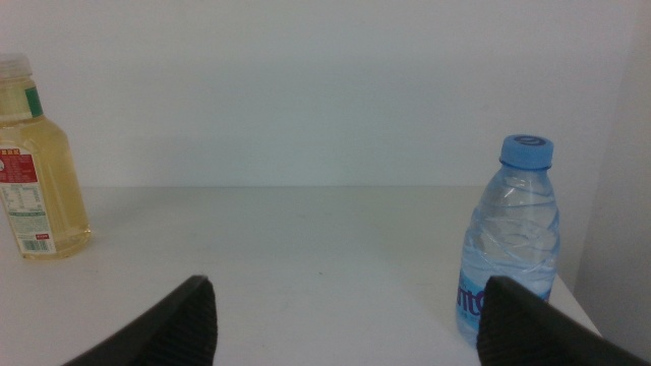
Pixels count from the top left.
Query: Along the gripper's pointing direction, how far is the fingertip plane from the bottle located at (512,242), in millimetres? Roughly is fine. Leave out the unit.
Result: 181
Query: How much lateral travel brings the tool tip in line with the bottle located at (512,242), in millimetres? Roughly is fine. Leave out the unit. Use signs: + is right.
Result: 121
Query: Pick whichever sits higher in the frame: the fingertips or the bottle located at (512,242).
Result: the bottle located at (512,242)
